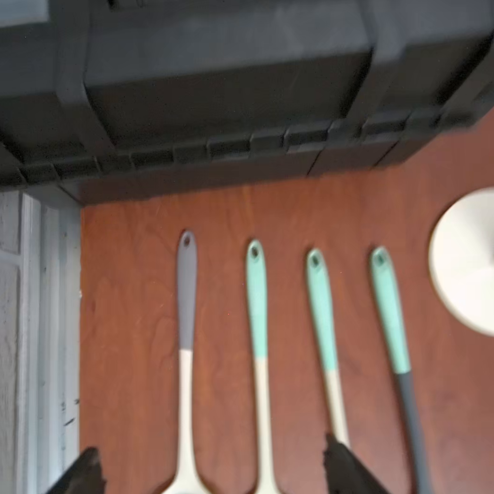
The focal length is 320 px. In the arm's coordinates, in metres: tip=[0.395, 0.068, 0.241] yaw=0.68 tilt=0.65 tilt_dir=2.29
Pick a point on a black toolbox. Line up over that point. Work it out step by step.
Black toolbox: at (172, 87)
Where the gripper would land: (224, 370)
Gap right in the image: about -0.028 m
Gap up in the image: about 0.173 m
Image right, in the arm's axes = (cos(yaw), sin(yaw)) = (cos(0.68), sin(0.68)) = (0.778, 0.629)
Image up, in the arm's axes = (-sin(yaw), cos(yaw)) = (-0.629, 0.778)
Move = gap right * image right + gap up * image up = -0.028 * (0.778, 0.629) + 0.173 * (-0.629, 0.778) = (-0.131, 0.117) m
Goal = tip + move = (0.395, 0.068) + (-0.131, 0.117) = (0.264, 0.185) m
Length of the move = sqrt((-0.131)^2 + 0.117^2) = 0.176 m
Lined up already (within 0.02 m)? 0.176 >= 0.02, so no
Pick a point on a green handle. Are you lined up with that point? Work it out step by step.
Green handle: at (257, 292)
Where the gripper would land: (224, 370)
Gap right in the image: about 0.035 m
Gap up in the image: about 0.075 m
Image right, in the arm's axes = (cos(yaw), sin(yaw)) = (cos(0.68), sin(0.68)) = (0.778, 0.629)
Image up, in the arm's axes = (-sin(yaw), cos(yaw)) = (-0.629, 0.778)
Move = gap right * image right + gap up * image up = 0.035 * (0.778, 0.629) + 0.075 * (-0.629, 0.778) = (-0.020, 0.080) m
Goal = tip + move = (0.395, 0.068) + (-0.020, 0.080) = (0.375, 0.148) m
Length of the move = sqrt((-0.020)^2 + 0.080^2) = 0.082 m
Lined up (within 0.02 m)? 0.082 >= 0.02, so no
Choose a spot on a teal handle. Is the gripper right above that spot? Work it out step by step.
Teal handle: at (383, 270)
Where the gripper would land: (224, 370)
Gap right in the image: about 0.164 m
Gap up in the image: about 0.093 m
Image right, in the arm's axes = (cos(yaw), sin(yaw)) = (cos(0.68), sin(0.68)) = (0.778, 0.629)
Image up, in the arm's axes = (-sin(yaw), cos(yaw)) = (-0.629, 0.778)
Move = gap right * image right + gap up * image up = 0.164 * (0.778, 0.629) + 0.093 * (-0.629, 0.778) = (0.069, 0.176) m
Goal = tip + move = (0.395, 0.068) + (0.069, 0.176) = (0.464, 0.244) m
Length of the move = sqrt(0.069^2 + 0.176^2) = 0.189 m
Lined up (within 0.02 m)? 0.189 >= 0.02, so no
